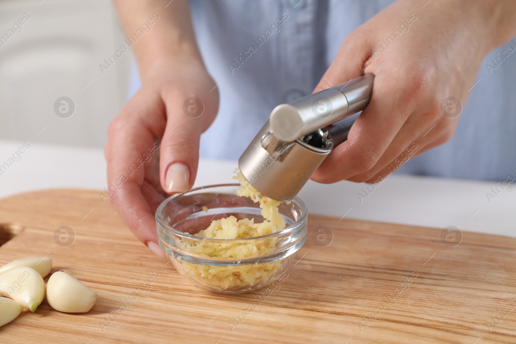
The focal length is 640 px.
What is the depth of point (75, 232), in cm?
47.3
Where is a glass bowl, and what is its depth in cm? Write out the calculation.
Location: (242, 251)
Edge pixels: (157, 226), (298, 249)
Size in pixels = sqrt((298 - 157)**2 + (249 - 226)**2) = 143 px
True size ~ 8.5 cm
Depth = focal length * true size / size in pixels = 640 * 8.5 / 143 = 38.0 cm
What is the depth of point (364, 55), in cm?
39.5
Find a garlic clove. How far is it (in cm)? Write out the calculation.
Location: (69, 294)
Edge pixels: (46, 283), (93, 306)
Size in pixels = sqrt((93 - 46)**2 + (306 - 283)**2) = 52 px
True size ~ 3.0 cm
Depth = focal length * true size / size in pixels = 640 * 3.0 / 52 = 36.9 cm
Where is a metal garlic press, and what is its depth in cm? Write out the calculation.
Location: (301, 138)
Edge pixels: (252, 184), (370, 73)
Size in pixels = sqrt((370 - 252)**2 + (184 - 73)**2) = 162 px
True size ~ 8.6 cm
Depth = focal length * true size / size in pixels = 640 * 8.6 / 162 = 34.0 cm
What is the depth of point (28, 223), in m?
0.484
